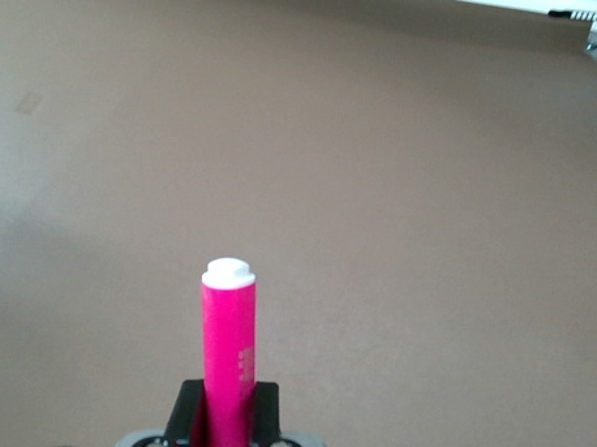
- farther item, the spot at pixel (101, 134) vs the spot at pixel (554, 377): The spot at pixel (101, 134).
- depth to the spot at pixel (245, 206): 43.1 cm.
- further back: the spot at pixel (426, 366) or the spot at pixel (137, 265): The spot at pixel (137, 265).
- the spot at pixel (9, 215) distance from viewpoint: 45.5 cm.
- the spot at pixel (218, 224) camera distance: 42.5 cm.
